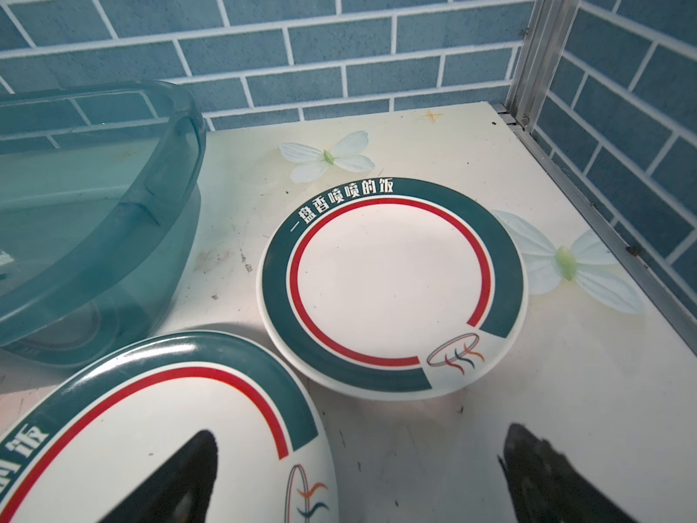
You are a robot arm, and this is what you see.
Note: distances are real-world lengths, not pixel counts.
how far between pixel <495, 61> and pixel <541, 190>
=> ~18.8 cm
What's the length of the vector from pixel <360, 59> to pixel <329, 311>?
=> ~31.4 cm
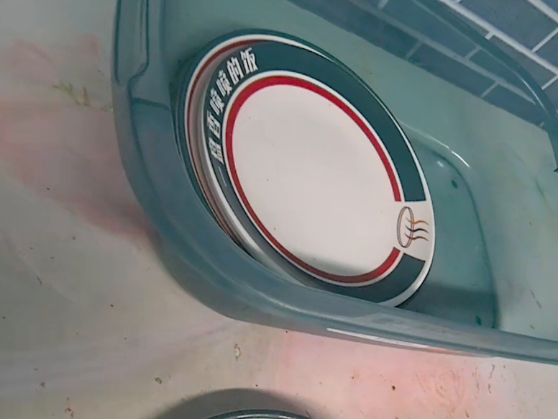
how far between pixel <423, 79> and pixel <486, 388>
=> ~29.1 cm
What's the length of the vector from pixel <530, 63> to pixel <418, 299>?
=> ~35.1 cm
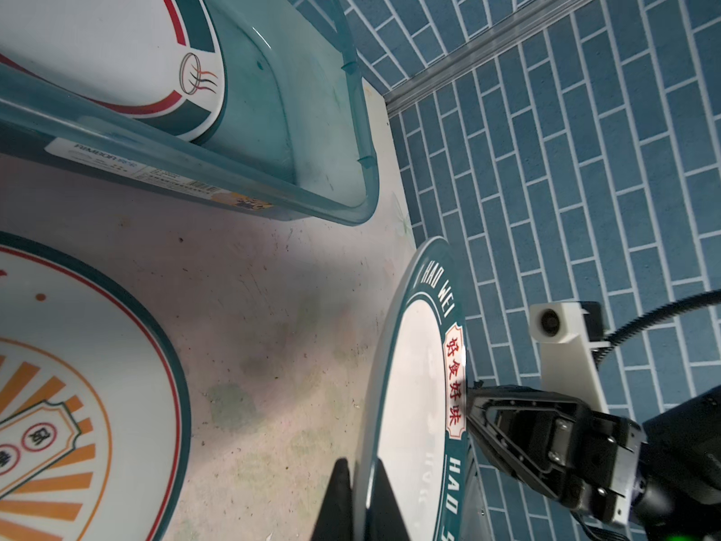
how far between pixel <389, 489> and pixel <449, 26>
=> ~69.3 cm
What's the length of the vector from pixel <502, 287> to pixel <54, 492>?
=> ~66.9 cm
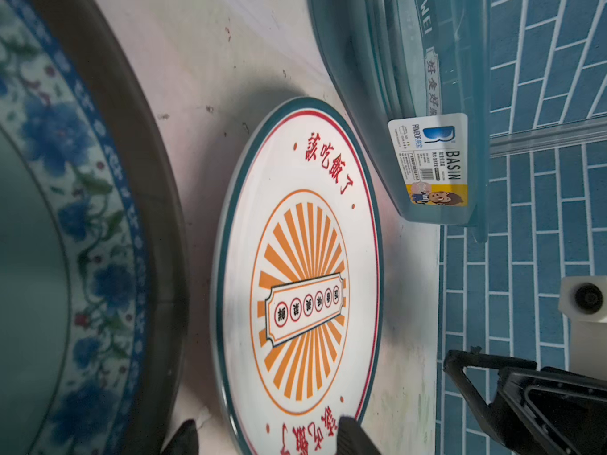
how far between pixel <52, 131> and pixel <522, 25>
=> ~64.8 cm
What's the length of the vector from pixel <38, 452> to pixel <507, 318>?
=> ~82.1 cm
